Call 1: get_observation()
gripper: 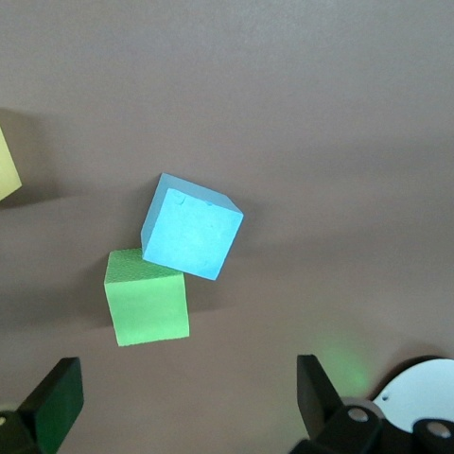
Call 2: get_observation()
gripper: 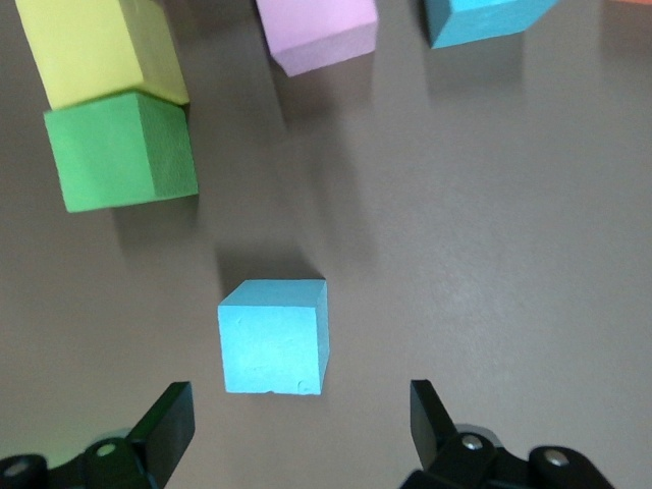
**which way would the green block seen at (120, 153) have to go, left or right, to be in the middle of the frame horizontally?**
right

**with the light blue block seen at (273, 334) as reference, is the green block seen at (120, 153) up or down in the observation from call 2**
up

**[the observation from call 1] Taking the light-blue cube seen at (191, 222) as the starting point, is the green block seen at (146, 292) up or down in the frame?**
down

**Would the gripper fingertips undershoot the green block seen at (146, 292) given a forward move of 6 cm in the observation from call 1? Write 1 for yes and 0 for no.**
1

